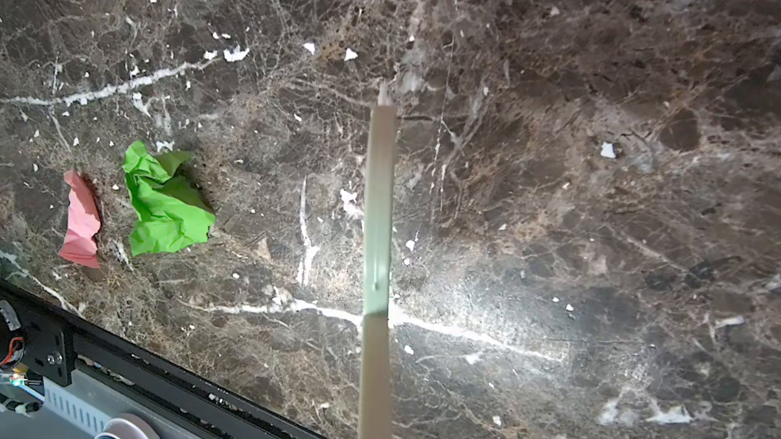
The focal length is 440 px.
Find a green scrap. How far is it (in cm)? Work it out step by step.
Position in the image: (173, 212)
Opposite edges: (165, 153), (174, 252)
Size in the image = sqrt((174 - 165)^2 + (252 - 153)^2) = 99 px
True size: about 7.2 cm
Depth = focal length * true size / size in the image = 440 * 7.2 / 99 = 32.0 cm
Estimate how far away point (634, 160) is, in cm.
21.1
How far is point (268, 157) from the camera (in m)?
0.300
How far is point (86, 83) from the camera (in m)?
0.358
